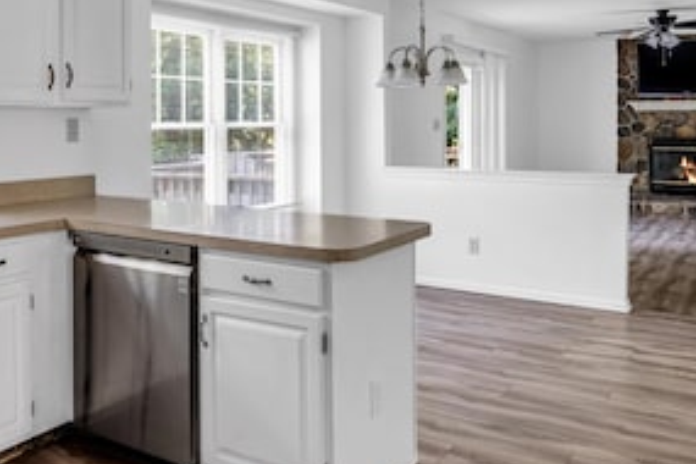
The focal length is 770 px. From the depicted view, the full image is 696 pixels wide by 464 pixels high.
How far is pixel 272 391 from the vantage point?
2.59m

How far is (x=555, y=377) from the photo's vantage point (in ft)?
13.3

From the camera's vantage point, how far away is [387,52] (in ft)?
19.9

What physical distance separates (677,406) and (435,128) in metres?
3.98

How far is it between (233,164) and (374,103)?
1432 millimetres

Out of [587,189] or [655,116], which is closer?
[587,189]

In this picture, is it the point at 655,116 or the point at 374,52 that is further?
the point at 655,116

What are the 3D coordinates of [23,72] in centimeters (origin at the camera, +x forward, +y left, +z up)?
(306, 135, 66)

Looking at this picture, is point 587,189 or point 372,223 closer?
point 372,223

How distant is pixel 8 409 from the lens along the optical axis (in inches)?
112

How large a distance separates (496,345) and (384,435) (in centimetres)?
188

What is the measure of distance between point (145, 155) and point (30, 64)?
3.68 ft

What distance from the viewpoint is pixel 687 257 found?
24.1ft

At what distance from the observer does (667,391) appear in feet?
12.8

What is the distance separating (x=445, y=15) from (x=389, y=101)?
1.72 meters

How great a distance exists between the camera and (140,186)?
13.6ft

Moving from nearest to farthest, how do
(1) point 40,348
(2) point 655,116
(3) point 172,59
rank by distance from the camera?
(1) point 40,348 → (3) point 172,59 → (2) point 655,116

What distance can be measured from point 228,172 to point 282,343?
2.82m

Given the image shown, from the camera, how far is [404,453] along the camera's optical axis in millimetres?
2953

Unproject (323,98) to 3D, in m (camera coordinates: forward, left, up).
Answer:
(5.90, 0.20, 1.04)

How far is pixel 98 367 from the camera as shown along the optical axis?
9.85 feet

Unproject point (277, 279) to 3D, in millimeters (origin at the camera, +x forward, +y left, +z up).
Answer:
(2527, 234, -144)

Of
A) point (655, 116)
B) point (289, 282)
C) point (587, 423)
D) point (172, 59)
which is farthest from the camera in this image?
point (655, 116)
